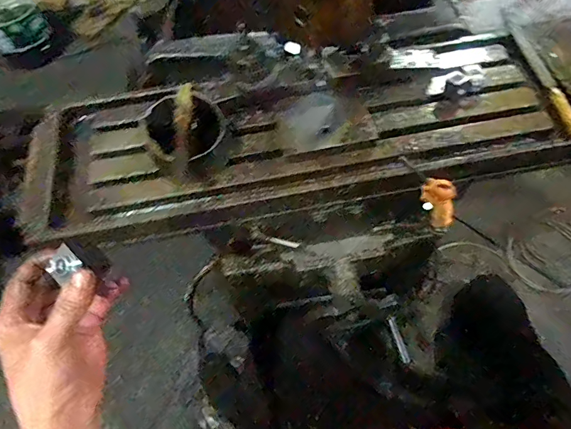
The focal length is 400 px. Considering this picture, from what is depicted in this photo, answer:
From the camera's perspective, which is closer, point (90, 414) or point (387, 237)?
point (90, 414)

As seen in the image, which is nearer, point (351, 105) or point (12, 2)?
point (351, 105)

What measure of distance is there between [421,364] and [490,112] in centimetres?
40.0

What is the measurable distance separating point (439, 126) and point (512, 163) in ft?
0.402

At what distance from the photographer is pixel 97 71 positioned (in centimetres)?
147.9

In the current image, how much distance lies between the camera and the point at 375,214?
666 millimetres

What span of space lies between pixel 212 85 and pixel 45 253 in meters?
0.337

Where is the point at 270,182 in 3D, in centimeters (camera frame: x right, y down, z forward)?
(-2.0, -4.3, 54.3)

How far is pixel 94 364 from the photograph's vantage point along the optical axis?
0.320 metres

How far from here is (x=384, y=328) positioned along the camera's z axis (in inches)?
25.60

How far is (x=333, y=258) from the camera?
0.659 m

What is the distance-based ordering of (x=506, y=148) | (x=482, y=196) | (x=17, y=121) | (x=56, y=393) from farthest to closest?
(x=17, y=121) → (x=482, y=196) → (x=506, y=148) → (x=56, y=393)

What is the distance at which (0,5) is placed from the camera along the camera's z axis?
1.218 metres

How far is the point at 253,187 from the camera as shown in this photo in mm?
542

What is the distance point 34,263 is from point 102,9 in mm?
1361

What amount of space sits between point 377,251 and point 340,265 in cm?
7.0

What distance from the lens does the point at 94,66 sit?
1.473 m

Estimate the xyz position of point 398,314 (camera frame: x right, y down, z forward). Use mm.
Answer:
(189, 167, 655)

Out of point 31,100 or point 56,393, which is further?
point 31,100

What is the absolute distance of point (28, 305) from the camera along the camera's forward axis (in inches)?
12.05

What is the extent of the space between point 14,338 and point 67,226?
0.256 metres

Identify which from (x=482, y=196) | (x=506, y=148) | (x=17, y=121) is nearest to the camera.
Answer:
(x=506, y=148)

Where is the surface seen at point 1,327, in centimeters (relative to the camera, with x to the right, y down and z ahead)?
(-20.3, 8.1, 29.3)
